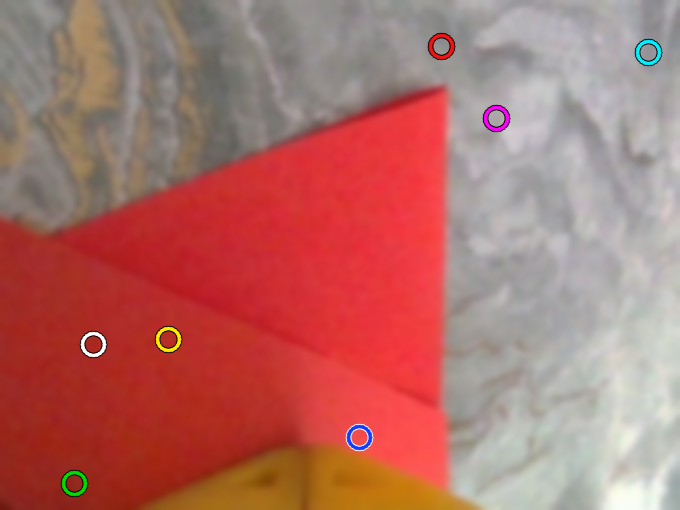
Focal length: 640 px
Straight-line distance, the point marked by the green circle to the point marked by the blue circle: 4.5cm.
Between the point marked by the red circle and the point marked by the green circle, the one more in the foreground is the point marked by the green circle.
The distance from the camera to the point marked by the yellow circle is 6.8cm.
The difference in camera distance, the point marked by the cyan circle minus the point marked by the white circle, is 10.6cm.
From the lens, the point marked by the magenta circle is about 11.5cm away.
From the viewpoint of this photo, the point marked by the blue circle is 9.6cm away.
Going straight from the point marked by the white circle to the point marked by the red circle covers 6.5cm.
